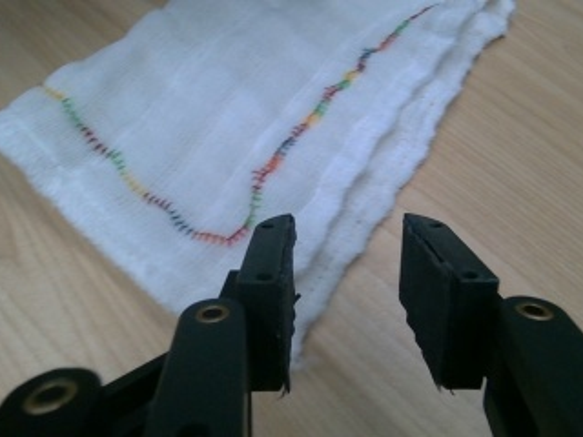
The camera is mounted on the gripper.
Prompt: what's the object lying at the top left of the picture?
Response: a folded cloth with multicoloured stitching

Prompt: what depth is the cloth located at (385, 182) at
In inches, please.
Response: 6.8 in.

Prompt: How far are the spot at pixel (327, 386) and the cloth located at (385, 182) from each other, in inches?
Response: 3.5 in.

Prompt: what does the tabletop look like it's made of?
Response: It looks like light wood or a wood-effect laminate.

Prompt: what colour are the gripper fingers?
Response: The gripper fingers are black.

